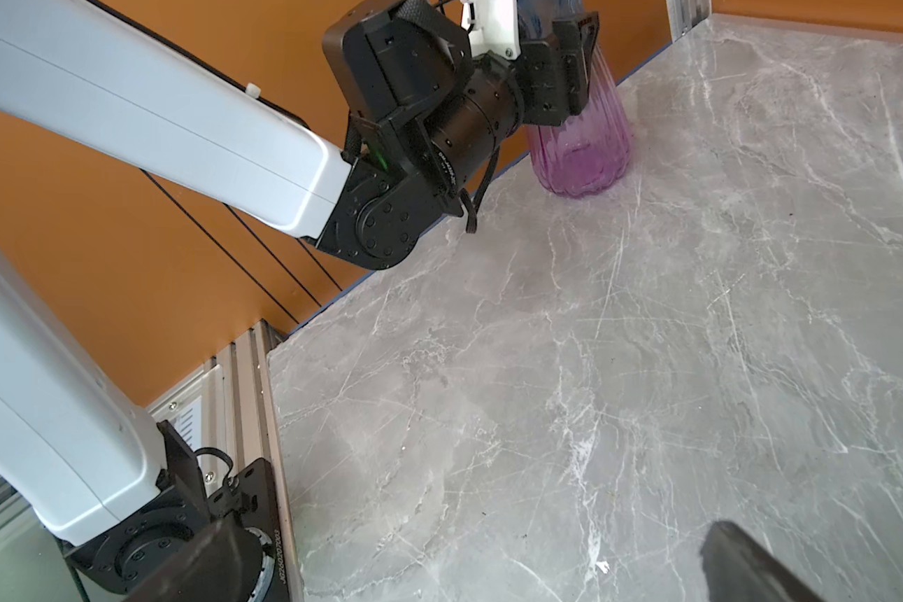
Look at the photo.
The ribbed vase at x=577, y=147: nearer than 0.78 metres to the end effector's fingertips? Format: JSON
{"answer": true}
